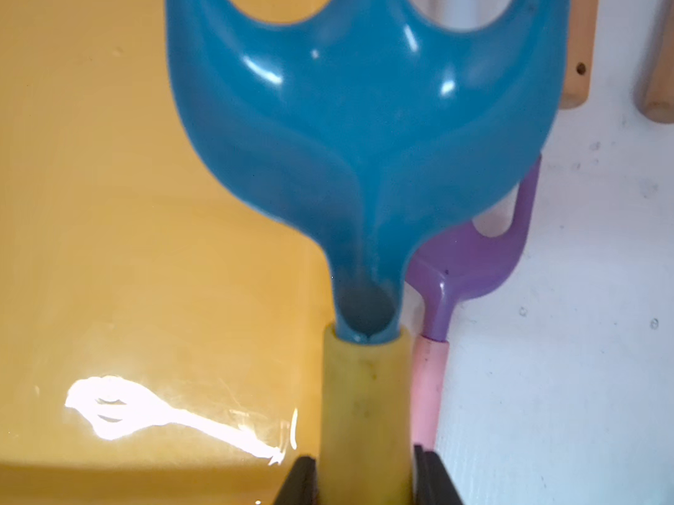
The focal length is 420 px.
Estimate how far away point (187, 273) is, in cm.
21.9
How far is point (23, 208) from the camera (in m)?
0.21
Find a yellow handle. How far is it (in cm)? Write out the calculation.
Position in the image: (363, 471)
Edges: (317, 468), (411, 470)
Span in the image = sqrt((411 - 317)^2 + (470 - 468)^2) = 94 px
Real span ≈ 1.8 cm
Depth = focal length * real span / span in the image = 420 * 1.8 / 94 = 8.0 cm
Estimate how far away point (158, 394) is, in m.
0.22
